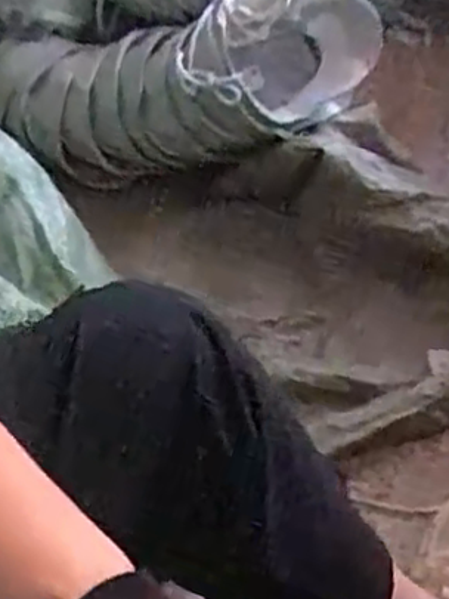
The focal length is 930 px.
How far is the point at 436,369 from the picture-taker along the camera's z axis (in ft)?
3.39

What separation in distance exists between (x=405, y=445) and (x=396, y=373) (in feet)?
0.25

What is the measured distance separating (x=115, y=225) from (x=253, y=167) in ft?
0.62

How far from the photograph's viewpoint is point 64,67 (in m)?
1.09

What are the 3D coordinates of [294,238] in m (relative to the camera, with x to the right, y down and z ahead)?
(0.082, -0.072, 1.125)

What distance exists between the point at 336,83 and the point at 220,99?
147 mm

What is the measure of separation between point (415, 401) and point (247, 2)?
48.2 centimetres

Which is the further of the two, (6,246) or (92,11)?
(92,11)

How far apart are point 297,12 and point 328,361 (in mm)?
394

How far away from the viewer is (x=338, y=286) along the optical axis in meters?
1.12

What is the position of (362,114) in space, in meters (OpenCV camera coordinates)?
(0.164, -0.222, 1.140)

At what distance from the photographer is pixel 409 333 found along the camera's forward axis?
1.07 meters

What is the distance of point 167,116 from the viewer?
3.585 feet

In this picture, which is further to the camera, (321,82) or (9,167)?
(321,82)

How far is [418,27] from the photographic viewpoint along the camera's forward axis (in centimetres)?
146.5

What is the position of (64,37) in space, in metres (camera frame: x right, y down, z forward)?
(-0.193, -0.315, 1.112)

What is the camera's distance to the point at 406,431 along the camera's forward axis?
3.163 ft

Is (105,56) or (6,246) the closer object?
(6,246)

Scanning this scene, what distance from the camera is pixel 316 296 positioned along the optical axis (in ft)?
3.73

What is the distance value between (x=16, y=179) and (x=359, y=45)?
438 millimetres

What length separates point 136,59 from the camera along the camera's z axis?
106.5cm
